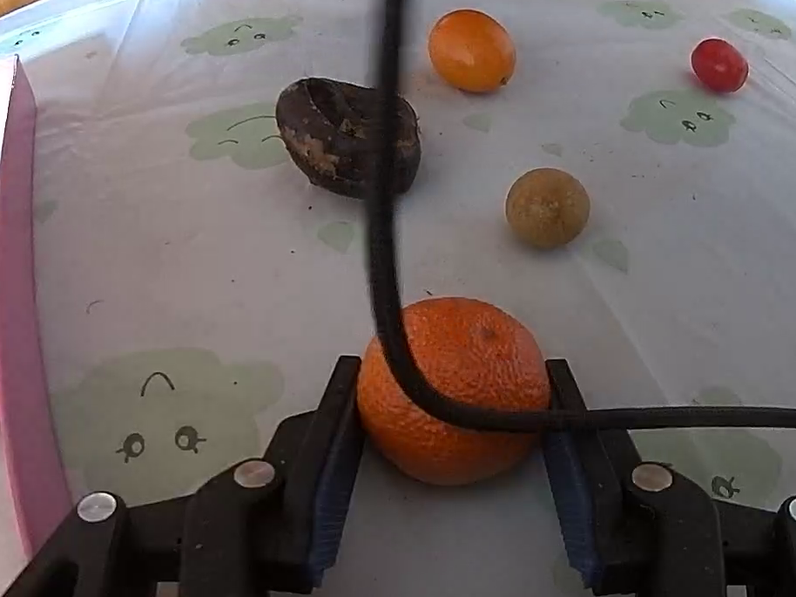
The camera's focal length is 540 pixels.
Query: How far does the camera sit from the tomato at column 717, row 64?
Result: 9.2 inches
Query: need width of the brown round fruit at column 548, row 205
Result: 0.9 inches
